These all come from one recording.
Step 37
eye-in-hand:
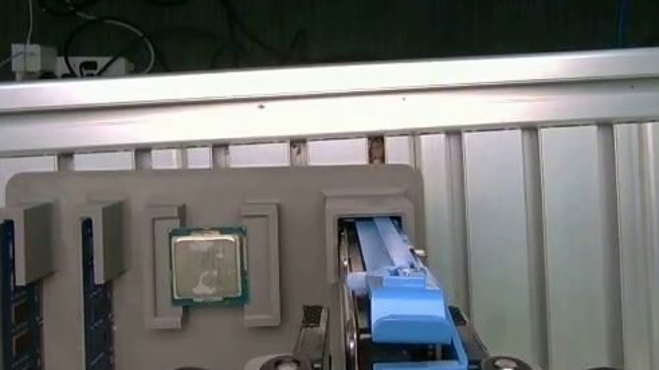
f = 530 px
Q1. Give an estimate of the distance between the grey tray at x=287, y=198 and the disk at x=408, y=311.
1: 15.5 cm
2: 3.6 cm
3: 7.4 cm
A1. 1: 15.5 cm

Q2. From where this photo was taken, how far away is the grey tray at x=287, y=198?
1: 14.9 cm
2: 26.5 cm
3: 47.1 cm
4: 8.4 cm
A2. 2: 26.5 cm

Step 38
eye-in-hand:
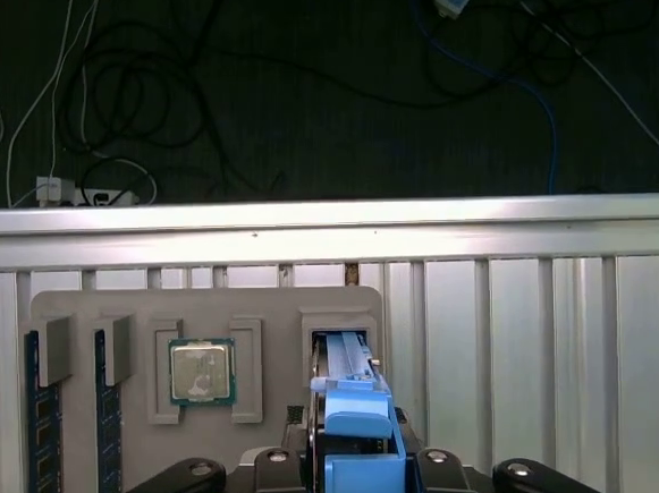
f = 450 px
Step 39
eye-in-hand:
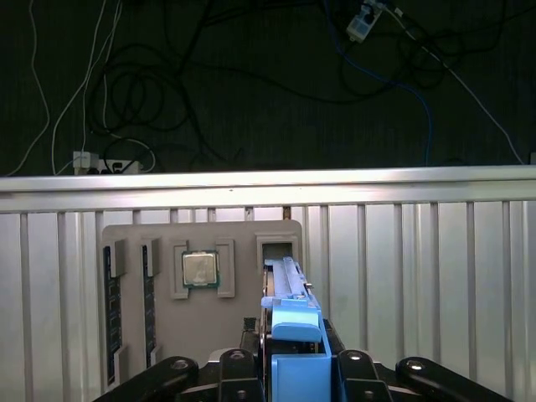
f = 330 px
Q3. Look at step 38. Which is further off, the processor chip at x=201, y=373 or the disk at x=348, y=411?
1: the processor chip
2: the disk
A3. 1: the processor chip

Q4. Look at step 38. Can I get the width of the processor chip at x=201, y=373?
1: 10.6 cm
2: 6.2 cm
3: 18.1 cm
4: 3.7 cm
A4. 4: 3.7 cm

